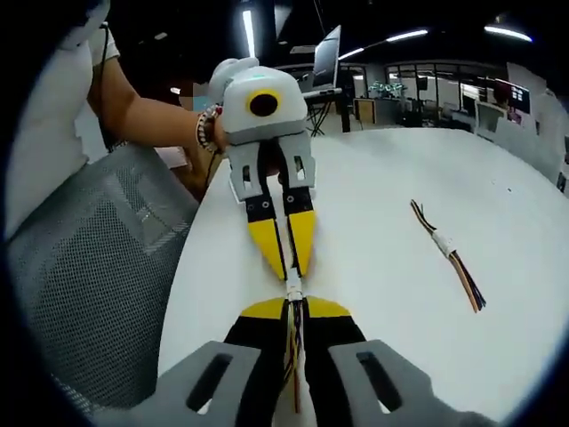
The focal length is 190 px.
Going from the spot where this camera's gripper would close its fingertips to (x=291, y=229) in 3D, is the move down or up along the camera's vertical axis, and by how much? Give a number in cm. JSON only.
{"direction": "up", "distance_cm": 4.5}

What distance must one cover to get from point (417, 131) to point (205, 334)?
82.2cm

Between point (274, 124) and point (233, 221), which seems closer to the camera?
point (274, 124)

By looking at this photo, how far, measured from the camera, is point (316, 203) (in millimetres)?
255

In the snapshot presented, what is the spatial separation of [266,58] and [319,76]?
5368mm

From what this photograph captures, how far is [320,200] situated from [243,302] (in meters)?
0.17

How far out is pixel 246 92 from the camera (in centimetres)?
12.2

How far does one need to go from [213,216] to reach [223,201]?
0.04 meters

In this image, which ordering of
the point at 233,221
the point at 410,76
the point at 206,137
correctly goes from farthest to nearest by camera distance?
the point at 410,76, the point at 233,221, the point at 206,137

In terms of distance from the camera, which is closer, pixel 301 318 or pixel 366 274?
pixel 301 318

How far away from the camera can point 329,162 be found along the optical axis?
373 millimetres

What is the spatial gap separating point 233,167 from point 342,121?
2.329 feet

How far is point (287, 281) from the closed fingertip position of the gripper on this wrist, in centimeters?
1.8

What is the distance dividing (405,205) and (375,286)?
0.13 m

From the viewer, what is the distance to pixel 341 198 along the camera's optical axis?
253 mm

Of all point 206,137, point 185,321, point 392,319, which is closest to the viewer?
point 392,319

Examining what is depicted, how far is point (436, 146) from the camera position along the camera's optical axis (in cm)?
39.3

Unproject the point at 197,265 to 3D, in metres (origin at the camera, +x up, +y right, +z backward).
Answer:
(-0.057, -0.108, -0.193)

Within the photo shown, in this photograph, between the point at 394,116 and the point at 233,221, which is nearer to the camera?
the point at 233,221

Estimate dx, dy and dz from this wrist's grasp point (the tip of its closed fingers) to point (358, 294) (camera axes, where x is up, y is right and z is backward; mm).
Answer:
(-8, 43, -8)

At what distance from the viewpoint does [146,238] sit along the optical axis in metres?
0.19

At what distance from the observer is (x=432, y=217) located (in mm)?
186

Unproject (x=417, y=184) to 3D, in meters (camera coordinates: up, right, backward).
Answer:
(0.051, 0.202, -0.249)

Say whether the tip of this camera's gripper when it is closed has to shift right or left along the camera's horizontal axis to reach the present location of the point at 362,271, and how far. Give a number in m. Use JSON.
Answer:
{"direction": "right", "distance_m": 0.051}

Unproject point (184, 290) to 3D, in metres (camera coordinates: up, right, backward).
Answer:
(-0.079, -0.113, -0.165)

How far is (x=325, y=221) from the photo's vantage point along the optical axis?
0.22 metres

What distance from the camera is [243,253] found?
200 mm
